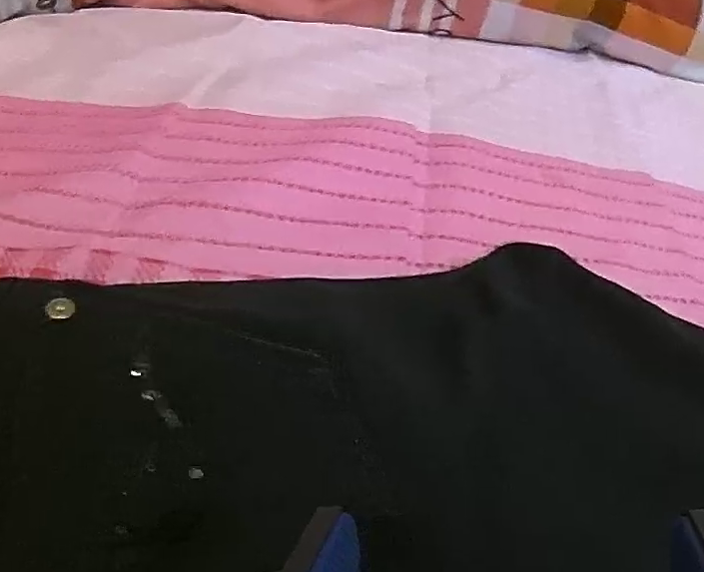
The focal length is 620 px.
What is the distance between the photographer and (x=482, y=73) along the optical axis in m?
0.412

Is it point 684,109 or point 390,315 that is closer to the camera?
point 390,315

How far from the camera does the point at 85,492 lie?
0.163m

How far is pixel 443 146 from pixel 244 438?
219 millimetres

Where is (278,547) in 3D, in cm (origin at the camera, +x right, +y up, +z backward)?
(-2.4, -7.4, -16.6)

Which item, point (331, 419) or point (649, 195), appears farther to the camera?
point (649, 195)

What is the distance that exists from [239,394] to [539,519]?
0.105 meters

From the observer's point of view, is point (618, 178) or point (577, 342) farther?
point (618, 178)

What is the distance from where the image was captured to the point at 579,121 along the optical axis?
1.264 feet

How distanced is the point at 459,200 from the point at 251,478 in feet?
0.617

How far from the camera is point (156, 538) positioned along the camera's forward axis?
161 mm

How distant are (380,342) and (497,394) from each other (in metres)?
0.045

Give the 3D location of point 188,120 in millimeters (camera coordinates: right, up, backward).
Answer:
(-97, 95, -336)

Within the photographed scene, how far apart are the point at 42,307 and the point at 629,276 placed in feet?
0.867

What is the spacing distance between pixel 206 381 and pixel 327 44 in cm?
29.4

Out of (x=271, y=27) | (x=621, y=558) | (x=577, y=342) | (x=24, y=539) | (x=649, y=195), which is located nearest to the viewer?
(x=24, y=539)

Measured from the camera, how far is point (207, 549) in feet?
0.531

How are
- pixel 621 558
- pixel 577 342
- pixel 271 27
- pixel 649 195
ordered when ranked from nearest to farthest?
pixel 621 558 → pixel 577 342 → pixel 649 195 → pixel 271 27

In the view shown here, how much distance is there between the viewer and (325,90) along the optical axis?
0.369 metres

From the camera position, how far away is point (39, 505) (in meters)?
0.158

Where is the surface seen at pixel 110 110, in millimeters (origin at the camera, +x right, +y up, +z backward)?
(-149, 105, -337)

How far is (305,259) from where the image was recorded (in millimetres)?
271

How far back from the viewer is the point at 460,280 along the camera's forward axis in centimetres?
24.8
